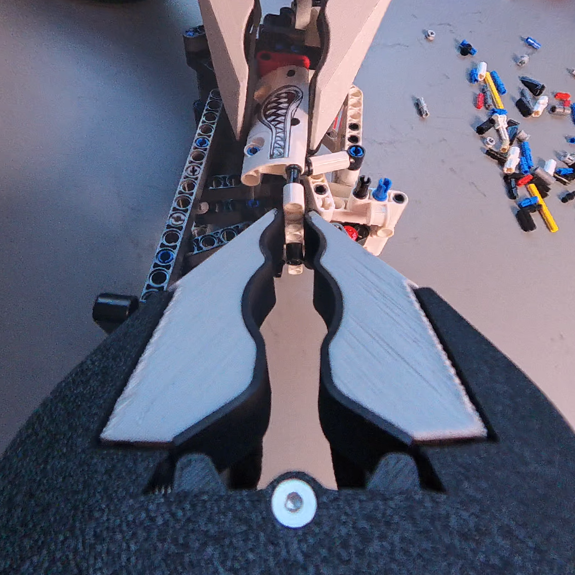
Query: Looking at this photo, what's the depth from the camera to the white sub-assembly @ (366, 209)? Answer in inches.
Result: 6.0 in
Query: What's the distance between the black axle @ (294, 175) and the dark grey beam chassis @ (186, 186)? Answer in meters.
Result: 0.045 m
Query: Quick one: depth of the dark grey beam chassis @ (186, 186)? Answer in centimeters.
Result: 15.1 cm
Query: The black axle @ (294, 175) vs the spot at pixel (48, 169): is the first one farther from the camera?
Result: No
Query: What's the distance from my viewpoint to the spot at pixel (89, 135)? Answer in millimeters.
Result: 210 mm
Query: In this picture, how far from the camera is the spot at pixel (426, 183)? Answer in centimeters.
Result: 26.1 cm
